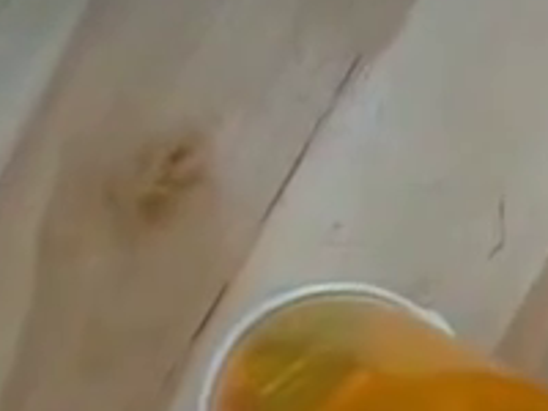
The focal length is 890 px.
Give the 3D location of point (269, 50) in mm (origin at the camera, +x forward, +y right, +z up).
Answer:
(147, 0, 24)

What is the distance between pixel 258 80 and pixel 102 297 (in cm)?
4.3

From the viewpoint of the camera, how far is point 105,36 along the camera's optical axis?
0.470 feet

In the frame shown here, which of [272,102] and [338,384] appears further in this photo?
[272,102]

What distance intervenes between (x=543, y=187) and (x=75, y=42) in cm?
8.2

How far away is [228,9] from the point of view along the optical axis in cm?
14.6

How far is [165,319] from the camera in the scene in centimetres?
14.6

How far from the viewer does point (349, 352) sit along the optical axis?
10.6 cm

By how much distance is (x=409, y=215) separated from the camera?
0.152 meters

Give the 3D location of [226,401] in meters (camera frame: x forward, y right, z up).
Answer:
(0.138, -0.007, -0.031)

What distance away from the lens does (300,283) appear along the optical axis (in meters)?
0.149

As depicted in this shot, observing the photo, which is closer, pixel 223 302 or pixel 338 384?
pixel 338 384

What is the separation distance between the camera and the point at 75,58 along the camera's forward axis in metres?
0.143

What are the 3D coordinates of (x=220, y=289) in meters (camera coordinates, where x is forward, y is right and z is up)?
(0.147, -0.009, -0.014)

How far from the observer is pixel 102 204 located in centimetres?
14.4

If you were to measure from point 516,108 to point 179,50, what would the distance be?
0.189 feet

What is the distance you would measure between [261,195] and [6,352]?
0.048 meters

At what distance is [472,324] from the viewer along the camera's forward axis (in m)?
0.154

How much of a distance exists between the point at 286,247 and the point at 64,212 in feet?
0.118
